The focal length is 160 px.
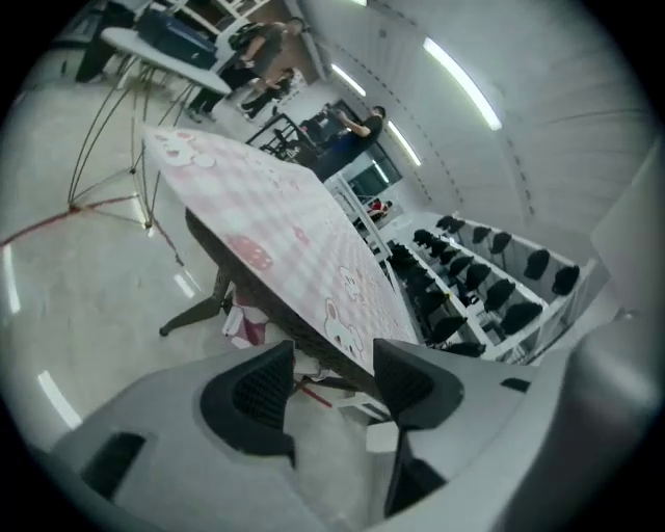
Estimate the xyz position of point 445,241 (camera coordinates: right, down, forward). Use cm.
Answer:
(130.7, -27.3, 156.2)

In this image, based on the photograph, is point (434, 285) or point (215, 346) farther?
point (434, 285)

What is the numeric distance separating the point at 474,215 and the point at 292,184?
13.417ft

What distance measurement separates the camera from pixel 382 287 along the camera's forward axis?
0.582 meters

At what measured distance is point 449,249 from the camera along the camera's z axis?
1.447 m

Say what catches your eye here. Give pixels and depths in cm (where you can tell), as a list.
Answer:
- cloth [282, 223]: 18.7 cm
- dark table leg [198, 307]

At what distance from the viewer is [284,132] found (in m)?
2.130

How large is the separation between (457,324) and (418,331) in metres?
0.518

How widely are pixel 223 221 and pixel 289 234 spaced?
89mm

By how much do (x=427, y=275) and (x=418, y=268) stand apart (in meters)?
0.120

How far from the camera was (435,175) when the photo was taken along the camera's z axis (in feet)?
10.551

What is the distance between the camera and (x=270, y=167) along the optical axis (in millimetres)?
256

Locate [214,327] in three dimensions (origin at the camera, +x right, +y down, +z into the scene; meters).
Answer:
(-0.528, 0.283, 0.577)

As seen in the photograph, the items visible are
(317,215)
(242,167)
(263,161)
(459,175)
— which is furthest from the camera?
(459,175)

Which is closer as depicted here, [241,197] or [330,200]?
[241,197]

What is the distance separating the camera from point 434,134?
219.5 cm

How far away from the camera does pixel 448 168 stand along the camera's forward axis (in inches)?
101.82

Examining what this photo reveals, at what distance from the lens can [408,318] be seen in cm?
117.7
